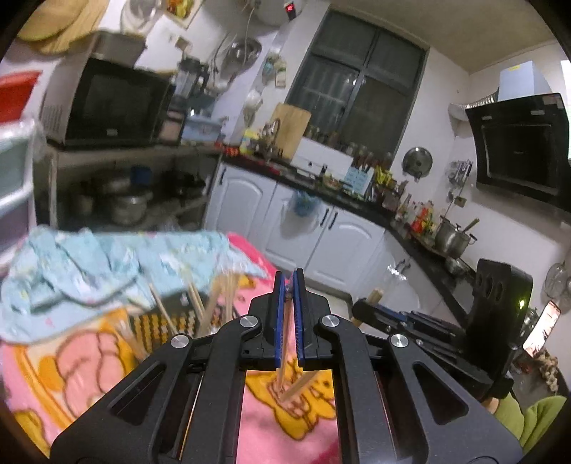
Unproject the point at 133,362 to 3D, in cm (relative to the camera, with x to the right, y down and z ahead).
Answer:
(-25.3, 22.5, 25.0)

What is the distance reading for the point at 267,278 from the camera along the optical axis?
2.117 feet

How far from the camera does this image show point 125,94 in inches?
18.00

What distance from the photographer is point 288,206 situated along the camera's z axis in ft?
4.80

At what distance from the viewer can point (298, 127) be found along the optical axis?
1785mm

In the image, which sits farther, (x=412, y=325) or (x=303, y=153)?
(x=303, y=153)

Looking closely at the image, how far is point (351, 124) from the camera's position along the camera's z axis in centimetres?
183.5

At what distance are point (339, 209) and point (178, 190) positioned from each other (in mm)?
1033

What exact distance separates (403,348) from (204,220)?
1.63 meters

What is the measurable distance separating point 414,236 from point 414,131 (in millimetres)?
1113

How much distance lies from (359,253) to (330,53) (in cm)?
192.9

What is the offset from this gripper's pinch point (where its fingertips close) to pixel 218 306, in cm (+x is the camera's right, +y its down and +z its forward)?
(-10.5, 8.8, 18.8)

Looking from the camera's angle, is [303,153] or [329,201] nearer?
[329,201]

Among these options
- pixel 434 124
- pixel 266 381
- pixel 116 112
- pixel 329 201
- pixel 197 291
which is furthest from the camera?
pixel 434 124

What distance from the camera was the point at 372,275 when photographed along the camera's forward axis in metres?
1.38

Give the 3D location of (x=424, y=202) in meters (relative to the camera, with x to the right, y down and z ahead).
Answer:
(1.310, -0.234, 1.775)

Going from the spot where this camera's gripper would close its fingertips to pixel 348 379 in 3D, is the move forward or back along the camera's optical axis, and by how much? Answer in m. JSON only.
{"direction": "back", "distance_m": 0.081}

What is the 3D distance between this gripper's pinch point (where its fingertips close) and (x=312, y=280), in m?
1.56

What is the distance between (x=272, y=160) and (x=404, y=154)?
1.21 meters

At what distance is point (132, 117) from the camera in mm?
544

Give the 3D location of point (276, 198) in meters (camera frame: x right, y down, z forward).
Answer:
(-0.057, -0.189, 1.461)

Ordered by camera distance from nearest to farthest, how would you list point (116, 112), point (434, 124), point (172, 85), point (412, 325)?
point (412, 325), point (116, 112), point (172, 85), point (434, 124)

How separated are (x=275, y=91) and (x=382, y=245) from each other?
158.1 centimetres

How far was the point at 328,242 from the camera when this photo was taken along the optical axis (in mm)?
1505

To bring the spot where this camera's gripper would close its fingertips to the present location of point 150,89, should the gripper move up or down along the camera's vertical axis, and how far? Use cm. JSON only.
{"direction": "up", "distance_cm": 51.2}

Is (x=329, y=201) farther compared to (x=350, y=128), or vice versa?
(x=350, y=128)

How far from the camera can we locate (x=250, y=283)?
58.7 centimetres
